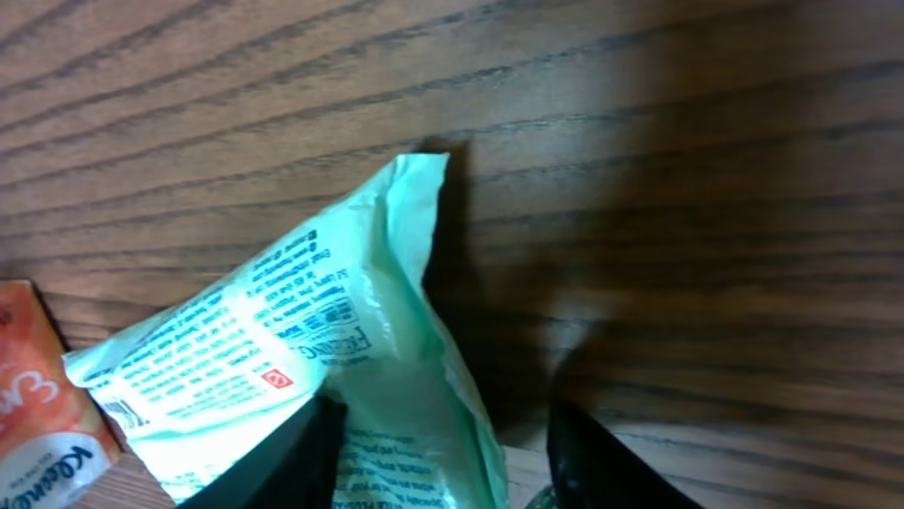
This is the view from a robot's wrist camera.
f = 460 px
Along its own axes, the gripper should go toward the packet seen at <58, 444> by 12.9 cm left and 4.9 cm down.
The remaining forward travel before the fingers are even with the packet seen at <58, 444> is 3.8 cm.
